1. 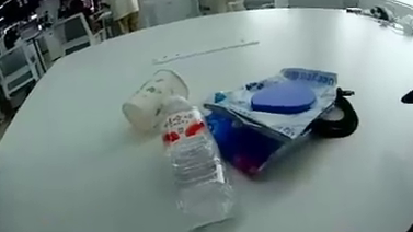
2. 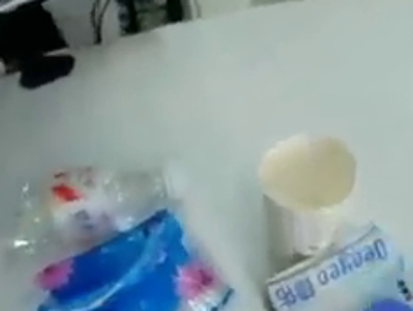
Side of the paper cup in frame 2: right.
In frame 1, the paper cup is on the left.
